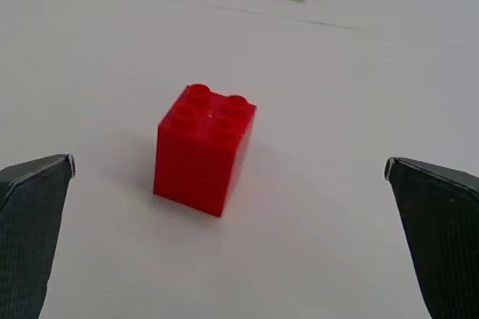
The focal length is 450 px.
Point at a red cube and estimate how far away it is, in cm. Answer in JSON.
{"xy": [202, 150], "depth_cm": 15.7}
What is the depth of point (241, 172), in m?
0.186
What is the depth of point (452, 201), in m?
0.075
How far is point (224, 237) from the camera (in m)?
0.161
